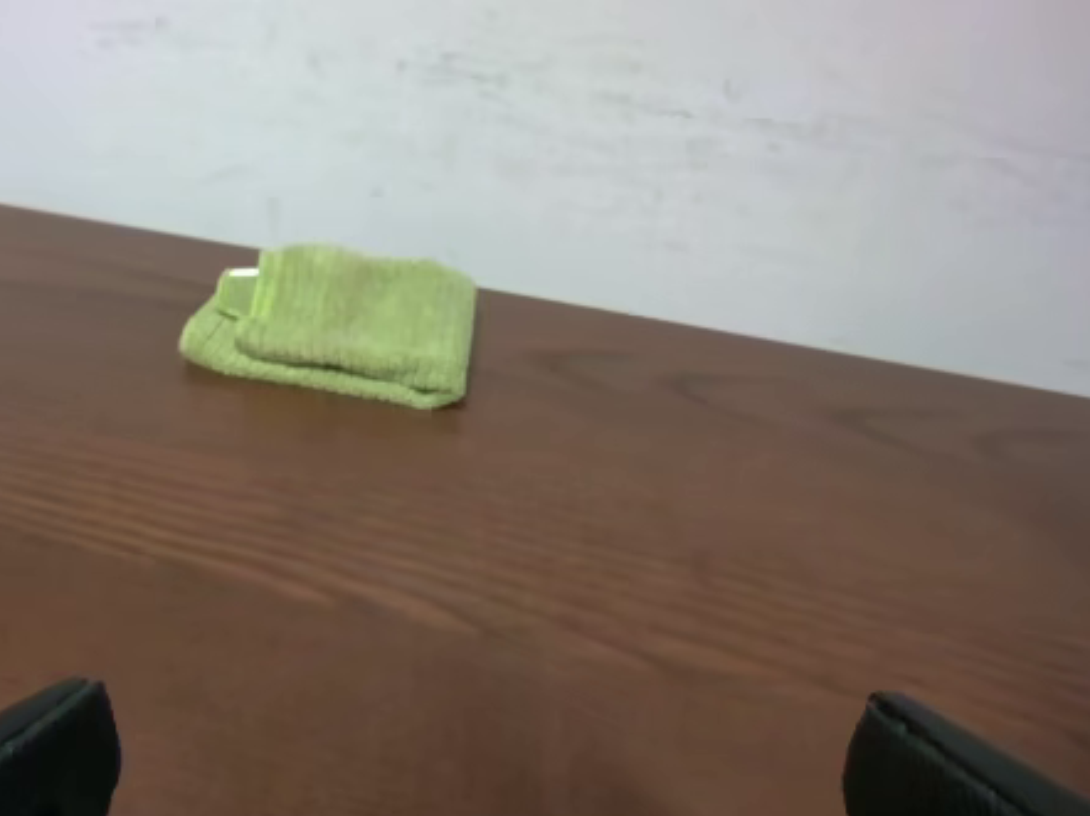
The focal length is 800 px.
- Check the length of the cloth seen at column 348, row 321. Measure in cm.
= 16.0
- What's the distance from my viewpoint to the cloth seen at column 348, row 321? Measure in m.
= 0.482
